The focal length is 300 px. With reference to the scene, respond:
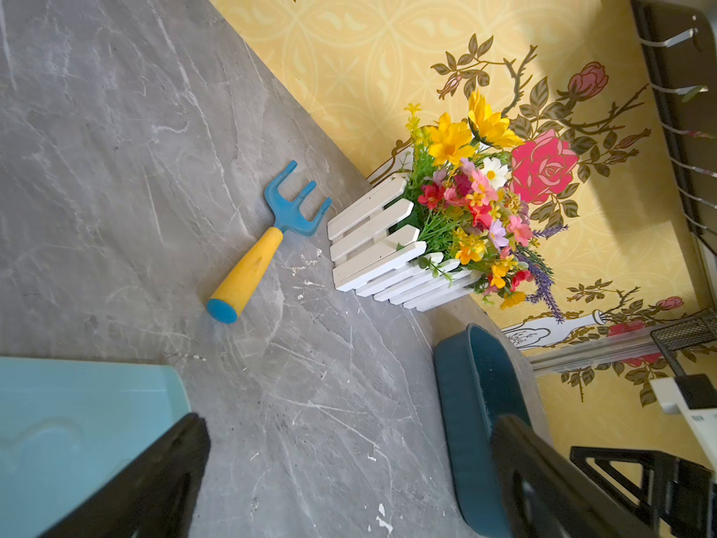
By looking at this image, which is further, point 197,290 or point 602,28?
point 602,28

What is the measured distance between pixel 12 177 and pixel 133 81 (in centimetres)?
13.4

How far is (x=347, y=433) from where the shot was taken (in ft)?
0.943

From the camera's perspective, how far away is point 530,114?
468mm

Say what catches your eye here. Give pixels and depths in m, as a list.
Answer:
- pale blue scoop [29,419]: 0.140 m

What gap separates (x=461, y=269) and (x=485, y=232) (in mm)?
72

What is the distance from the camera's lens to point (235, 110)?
1.107ft

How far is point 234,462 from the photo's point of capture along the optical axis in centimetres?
20.5

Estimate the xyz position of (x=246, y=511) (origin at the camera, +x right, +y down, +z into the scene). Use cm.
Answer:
(-7.5, 15.1, 20.0)

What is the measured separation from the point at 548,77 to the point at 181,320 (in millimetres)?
540

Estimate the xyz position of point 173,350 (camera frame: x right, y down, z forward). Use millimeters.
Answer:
(-127, 52, 201)

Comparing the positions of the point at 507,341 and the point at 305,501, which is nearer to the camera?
the point at 305,501

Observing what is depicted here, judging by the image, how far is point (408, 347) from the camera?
42.4cm

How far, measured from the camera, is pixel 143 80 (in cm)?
25.8

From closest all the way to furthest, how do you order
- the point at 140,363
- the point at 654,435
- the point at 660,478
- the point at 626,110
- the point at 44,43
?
1. the point at 140,363
2. the point at 44,43
3. the point at 660,478
4. the point at 626,110
5. the point at 654,435

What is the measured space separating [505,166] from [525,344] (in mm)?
704

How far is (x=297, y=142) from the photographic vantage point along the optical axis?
40.8 centimetres

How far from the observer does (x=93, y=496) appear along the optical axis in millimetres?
63
